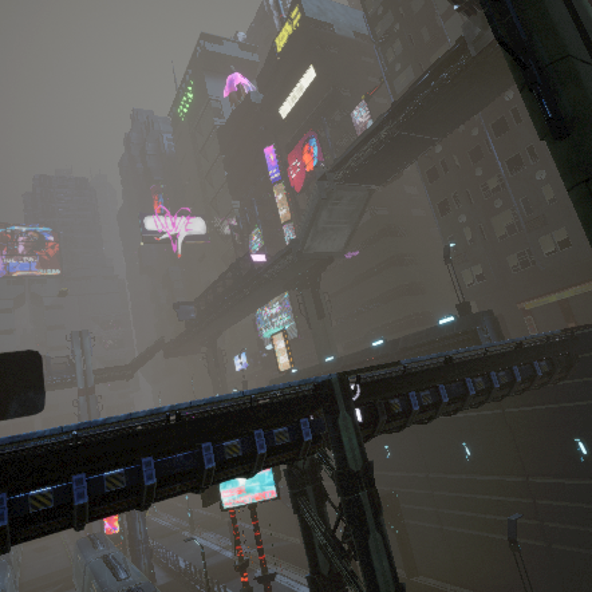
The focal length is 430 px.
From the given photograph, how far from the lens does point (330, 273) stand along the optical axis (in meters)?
49.0

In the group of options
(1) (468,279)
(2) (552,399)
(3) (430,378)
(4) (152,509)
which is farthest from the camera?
(4) (152,509)

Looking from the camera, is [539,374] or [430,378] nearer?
[430,378]

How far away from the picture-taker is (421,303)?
41.7 meters

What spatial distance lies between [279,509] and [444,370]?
108 ft

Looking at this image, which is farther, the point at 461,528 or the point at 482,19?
the point at 461,528

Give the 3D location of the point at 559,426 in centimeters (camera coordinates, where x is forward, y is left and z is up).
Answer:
(1996, -1144, -574)

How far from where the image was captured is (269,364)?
6139cm

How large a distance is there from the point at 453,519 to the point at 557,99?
78.5 feet

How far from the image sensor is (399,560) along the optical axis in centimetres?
2834

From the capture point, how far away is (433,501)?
84.1 ft

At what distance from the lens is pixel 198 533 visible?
46.1m

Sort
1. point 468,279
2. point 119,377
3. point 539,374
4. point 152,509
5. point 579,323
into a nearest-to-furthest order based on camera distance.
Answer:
point 539,374, point 579,323, point 468,279, point 119,377, point 152,509

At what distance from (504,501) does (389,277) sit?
23.0 m

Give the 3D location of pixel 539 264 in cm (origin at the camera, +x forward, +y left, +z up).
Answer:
(2942, -1561, 205)

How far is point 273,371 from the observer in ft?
208

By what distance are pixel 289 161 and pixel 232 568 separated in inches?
1642

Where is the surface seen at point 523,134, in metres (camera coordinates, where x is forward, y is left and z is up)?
(30.11, -14.94, 10.76)

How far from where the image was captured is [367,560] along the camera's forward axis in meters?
10.8

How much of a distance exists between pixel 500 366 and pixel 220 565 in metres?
30.4

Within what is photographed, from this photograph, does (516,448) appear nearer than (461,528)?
Yes

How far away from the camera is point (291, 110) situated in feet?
172

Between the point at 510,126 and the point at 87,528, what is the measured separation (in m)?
67.4
